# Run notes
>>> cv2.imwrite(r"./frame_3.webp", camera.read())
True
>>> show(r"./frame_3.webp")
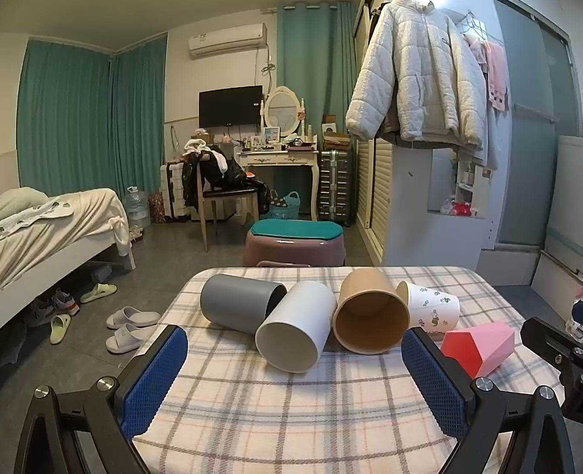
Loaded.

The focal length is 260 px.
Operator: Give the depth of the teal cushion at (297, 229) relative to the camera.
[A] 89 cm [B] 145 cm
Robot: [A]
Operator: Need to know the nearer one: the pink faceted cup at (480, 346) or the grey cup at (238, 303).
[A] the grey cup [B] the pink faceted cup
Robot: [B]
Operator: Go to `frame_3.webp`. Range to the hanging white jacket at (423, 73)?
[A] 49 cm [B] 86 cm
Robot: [B]
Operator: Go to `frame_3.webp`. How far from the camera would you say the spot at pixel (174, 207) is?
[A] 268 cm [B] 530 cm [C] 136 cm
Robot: [A]
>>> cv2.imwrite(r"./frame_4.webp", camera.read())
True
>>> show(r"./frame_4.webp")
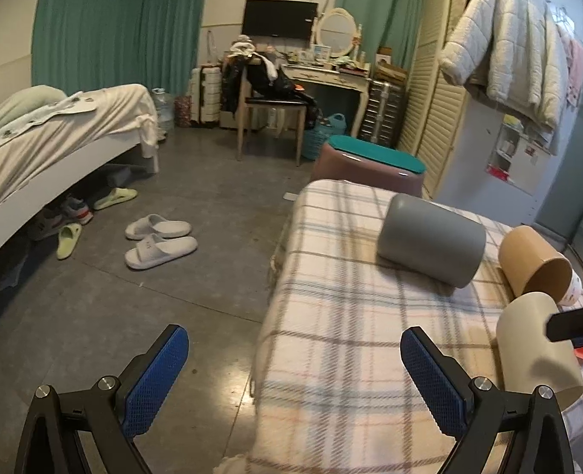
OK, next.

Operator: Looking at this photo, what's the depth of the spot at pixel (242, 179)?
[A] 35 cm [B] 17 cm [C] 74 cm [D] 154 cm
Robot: [D]
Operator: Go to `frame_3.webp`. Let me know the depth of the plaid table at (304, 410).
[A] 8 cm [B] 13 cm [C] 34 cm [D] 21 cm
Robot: [D]
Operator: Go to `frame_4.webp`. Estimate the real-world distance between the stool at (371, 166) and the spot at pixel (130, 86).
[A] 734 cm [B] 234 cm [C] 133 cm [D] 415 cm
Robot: [C]
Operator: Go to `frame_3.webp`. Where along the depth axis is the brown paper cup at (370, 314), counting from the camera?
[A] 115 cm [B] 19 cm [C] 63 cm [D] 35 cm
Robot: [D]
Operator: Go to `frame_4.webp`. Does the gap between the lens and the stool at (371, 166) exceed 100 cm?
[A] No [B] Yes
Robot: [A]
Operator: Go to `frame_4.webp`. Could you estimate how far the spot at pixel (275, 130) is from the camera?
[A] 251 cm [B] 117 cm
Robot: [A]
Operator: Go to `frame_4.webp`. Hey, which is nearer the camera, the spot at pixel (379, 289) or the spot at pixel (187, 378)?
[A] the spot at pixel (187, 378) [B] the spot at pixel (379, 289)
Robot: [B]
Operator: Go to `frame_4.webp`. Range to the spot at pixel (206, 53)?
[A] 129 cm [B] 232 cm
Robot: [B]
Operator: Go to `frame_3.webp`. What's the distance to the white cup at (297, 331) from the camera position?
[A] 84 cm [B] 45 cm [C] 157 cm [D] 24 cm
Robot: [D]
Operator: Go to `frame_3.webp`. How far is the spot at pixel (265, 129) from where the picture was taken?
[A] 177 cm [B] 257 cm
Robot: [B]
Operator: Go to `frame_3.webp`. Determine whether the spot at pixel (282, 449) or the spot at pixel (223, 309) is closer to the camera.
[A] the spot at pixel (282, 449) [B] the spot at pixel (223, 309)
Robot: [A]
